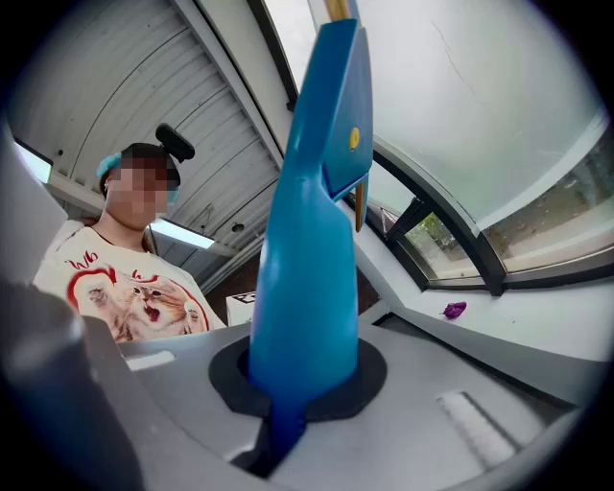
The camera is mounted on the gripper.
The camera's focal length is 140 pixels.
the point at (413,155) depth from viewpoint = 66 centimetres.
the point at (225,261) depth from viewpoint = 291 centimetres.
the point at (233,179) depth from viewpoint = 180 centimetres.
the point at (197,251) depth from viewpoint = 234 centimetres.
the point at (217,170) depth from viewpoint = 155 centimetres.
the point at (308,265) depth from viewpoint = 6 centimetres.
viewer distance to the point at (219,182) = 170 centimetres.
